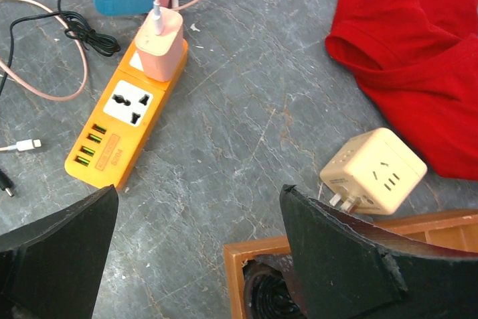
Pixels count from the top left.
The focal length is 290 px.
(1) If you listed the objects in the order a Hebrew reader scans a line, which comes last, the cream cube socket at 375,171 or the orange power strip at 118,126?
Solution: the orange power strip
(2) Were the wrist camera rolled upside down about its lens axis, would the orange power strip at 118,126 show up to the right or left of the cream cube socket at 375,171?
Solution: right
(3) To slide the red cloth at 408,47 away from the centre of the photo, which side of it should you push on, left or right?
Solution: left
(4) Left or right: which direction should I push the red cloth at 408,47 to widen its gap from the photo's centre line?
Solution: right
